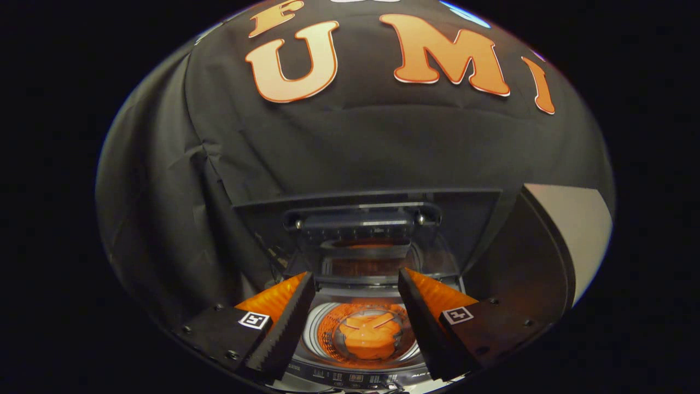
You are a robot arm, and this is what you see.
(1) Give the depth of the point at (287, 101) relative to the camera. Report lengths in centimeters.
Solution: 44.1 centimeters, roughly.
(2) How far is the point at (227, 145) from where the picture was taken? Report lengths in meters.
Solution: The camera is 0.506 meters from the point at (227, 145).
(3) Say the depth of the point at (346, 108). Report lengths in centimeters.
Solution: 44.7 centimeters or so.
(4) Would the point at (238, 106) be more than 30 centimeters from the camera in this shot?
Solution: yes
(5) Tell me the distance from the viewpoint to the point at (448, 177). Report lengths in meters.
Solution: Maybe 0.541 meters.
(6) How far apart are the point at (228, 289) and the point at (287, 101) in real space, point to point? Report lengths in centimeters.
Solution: My estimate is 90.2 centimeters.
